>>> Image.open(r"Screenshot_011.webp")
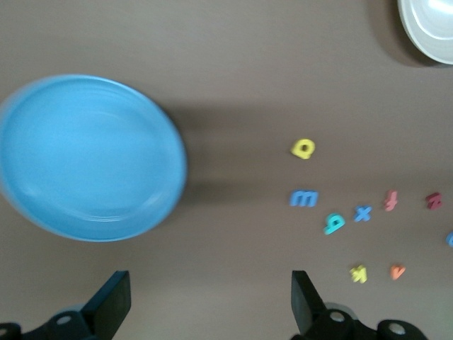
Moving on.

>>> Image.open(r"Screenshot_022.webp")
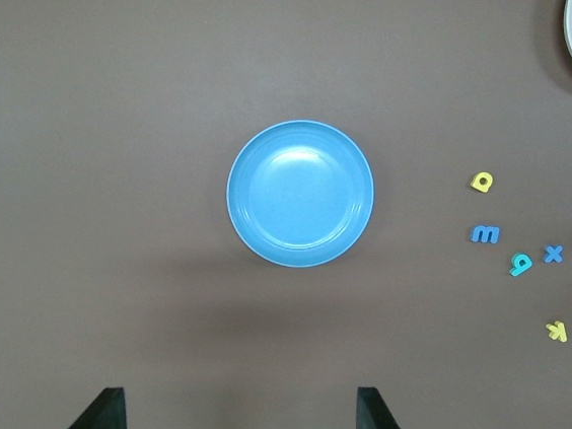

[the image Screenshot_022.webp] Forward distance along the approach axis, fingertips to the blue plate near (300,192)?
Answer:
approx. 38.7 cm
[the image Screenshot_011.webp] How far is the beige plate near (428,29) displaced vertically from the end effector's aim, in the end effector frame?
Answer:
up 21.9 cm
